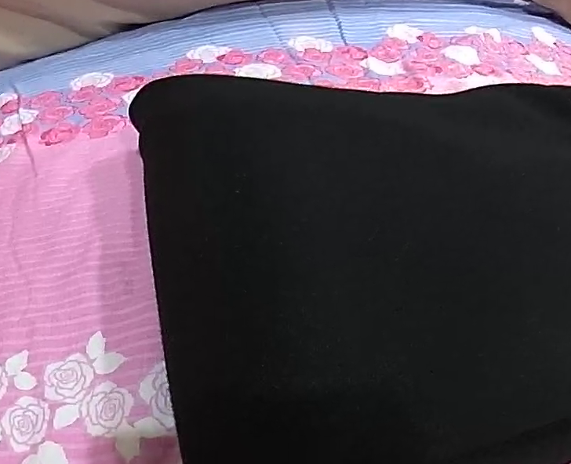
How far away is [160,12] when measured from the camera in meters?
0.44

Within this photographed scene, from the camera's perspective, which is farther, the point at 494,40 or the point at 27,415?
the point at 494,40

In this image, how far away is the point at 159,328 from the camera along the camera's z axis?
0.607 feet

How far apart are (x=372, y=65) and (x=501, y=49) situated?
0.16 metres

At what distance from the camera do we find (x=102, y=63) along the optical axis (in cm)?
41.0

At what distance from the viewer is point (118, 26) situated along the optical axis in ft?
1.45

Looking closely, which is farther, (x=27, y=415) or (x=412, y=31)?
(x=412, y=31)

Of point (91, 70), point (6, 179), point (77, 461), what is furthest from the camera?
point (91, 70)

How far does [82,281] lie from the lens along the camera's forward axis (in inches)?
8.09

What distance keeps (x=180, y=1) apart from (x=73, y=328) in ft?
1.20

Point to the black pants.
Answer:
(416, 303)

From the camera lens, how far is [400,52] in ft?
1.34

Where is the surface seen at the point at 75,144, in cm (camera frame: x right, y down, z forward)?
(-13.7, -6.4, 30.2)

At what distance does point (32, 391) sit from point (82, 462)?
40 mm

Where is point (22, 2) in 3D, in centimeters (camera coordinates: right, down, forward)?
(-22.6, -23.4, 37.3)

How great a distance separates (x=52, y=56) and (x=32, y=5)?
64 mm

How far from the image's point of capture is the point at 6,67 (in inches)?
16.89

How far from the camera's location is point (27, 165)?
28.6 cm
